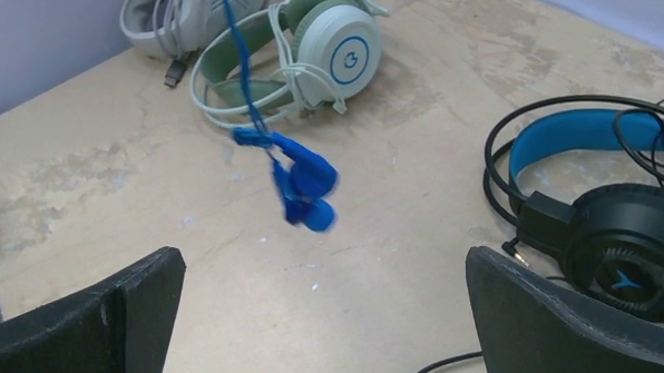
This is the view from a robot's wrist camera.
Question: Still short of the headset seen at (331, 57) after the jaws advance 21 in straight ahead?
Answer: no

